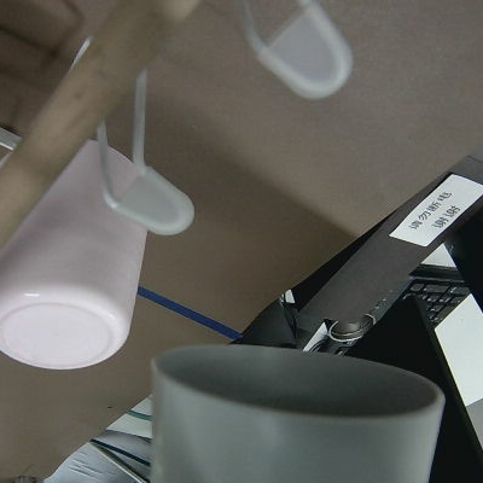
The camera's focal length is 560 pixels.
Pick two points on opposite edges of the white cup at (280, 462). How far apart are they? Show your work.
Actual size ≈ 6.7 cm
Opposite edges: (153, 462), (430, 462)
Apparent size = 430 - 153 = 277 px
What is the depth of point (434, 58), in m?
0.341
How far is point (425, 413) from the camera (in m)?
0.134
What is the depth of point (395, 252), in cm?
54.0
